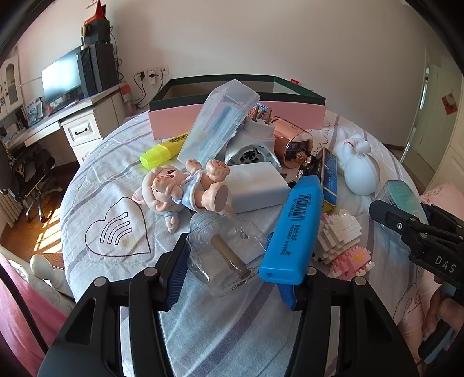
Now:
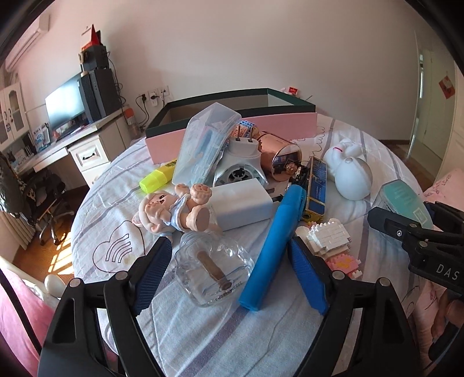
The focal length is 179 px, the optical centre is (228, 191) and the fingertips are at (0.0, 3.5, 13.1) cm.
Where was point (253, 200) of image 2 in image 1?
[268, 183]
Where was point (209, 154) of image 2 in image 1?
[227, 131]
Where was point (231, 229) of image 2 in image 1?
[242, 212]
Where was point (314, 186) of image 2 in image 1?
[326, 176]
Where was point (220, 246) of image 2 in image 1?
[233, 229]
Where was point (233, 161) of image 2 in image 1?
[248, 141]
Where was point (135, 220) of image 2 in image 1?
[136, 197]
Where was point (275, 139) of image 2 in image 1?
[289, 125]
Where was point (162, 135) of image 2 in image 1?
[167, 109]
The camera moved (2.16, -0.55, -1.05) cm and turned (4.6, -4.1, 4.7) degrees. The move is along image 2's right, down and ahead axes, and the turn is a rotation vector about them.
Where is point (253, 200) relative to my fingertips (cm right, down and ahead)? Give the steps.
In image 1: (268, 183)
Lens distortion: small
With the camera's turn undone = (268, 183) rotated by (-4.6, 4.1, -4.7) degrees = (281, 194)
Disparity in x = 281 - 253 = 28 px
Pixels from centre = 281 - 228 = 53 px
Depth = (focal length · move right - pixels from centre · move ahead) / disparity = (179 · 2.16 - 53 · (-1.05)) / 28 = (386.64 - (-55.65)) / 28 = 442.29 / 28 = 15.8 cm
Right of the camera = (x - centre x) · depth / focal length = (253 - 228) · 15.8 / 179 = 2.2 cm
Down from the camera = (y - centre y) · depth / focal length = (200 - 191) · 15.8 / 179 = 0.8 cm
From the fingertips = (right, down, depth) - fingertips = (2.2, 0.8, 15.8) - (0.0, 3.5, 13.1) = (2.2, -2.7, 2.7) cm
Would closing now pinch that exact spot? no
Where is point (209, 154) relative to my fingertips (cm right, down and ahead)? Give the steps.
In image 1: (227, 131)
Lens distortion: small
With the camera's turn undone = (227, 131) rotated by (-4.6, 4.1, -4.7) degrees = (235, 146)
Disparity in x = 235 - 209 = 26 px
Pixels from centre = 235 - 228 = 7 px
Depth = (focal length · move right - pixels from centre · move ahead) / disparity = (179 · 2.16 - 7 · (-1.05)) / 26 = (386.64 - (-7.35)) / 26 = 393.99 / 26 = 15.2 cm
Right of the camera = (x - centre x) · depth / focal length = (209 - 228) · 15.2 / 179 = -1.6 cm
Down from the camera = (y - centre y) · depth / focal length = (154 - 191) · 15.2 / 179 = -3.1 cm
From the fingertips = (right, down, depth) - fingertips = (-1.6, -3.1, 15.2) - (0.0, 3.5, 13.1) = (-1.6, -6.6, 2.1) cm
Would closing now pinch that exact spot? no
